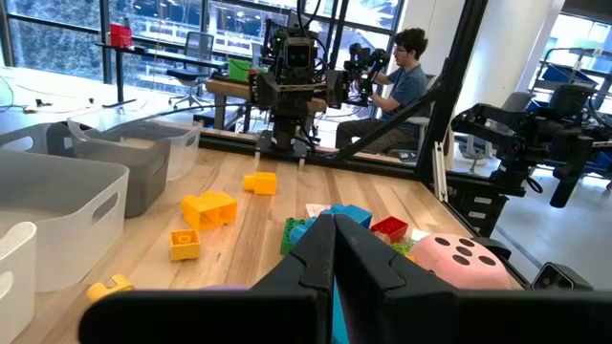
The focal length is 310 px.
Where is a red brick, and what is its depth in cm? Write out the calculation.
Position in the image: (389, 229)
Endpoints: (380, 222), (404, 237)
Size in pixels = sqrt((404 - 380)**2 + (237 - 222)**2) = 28 px
Physical size ~ 4.3 cm
Distance = focal length * physical size / size in pixels = 310 * 4.3 / 28 = 47.6 cm
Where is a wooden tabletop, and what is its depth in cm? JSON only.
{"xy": [258, 225], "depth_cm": 46.2}
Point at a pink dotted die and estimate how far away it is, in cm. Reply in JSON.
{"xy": [457, 263], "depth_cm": 31.1}
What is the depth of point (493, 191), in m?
0.795
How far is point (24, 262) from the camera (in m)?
0.235
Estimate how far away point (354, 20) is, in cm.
373.4
